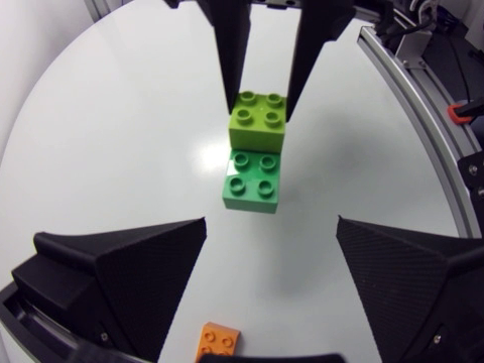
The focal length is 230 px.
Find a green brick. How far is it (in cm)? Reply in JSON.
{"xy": [256, 124], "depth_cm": 12.5}
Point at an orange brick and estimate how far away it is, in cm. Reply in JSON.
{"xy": [218, 338], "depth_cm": 15.3}
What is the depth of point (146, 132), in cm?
27.1
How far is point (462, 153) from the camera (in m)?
0.211
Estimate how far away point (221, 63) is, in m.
0.121
